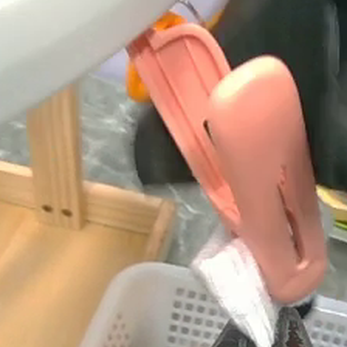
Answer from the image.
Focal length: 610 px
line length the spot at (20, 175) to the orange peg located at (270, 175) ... 59.8 cm
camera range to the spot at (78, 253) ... 66.3 cm
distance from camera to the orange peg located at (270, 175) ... 10.5 cm
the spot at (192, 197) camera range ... 75.0 cm
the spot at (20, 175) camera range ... 67.8 cm
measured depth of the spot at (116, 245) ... 67.4 cm
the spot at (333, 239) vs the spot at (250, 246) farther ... the spot at (333, 239)
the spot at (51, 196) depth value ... 65.9 cm
